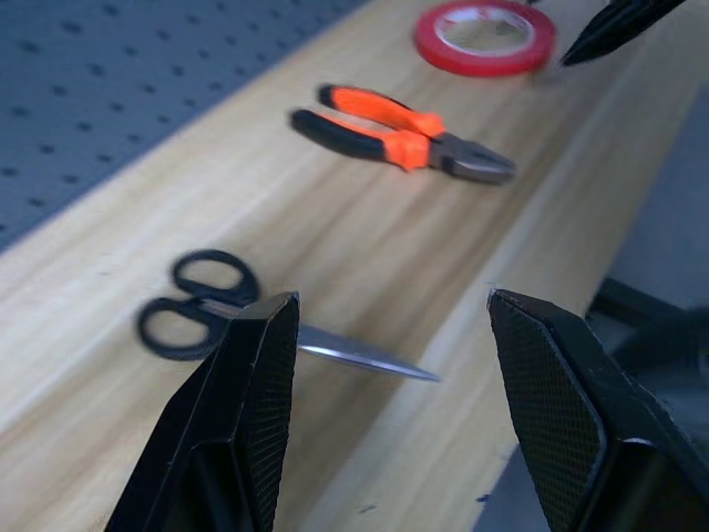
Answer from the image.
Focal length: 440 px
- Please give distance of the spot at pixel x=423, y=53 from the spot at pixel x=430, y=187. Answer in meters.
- 0.151 m
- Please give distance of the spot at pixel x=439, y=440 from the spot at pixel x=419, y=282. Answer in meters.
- 0.081 m
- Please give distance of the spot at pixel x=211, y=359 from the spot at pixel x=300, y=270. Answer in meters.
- 0.164 m
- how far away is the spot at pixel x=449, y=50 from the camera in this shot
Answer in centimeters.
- 34.6 cm
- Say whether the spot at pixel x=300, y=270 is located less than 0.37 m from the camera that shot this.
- yes
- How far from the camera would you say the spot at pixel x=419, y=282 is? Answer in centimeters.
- 23.1 cm
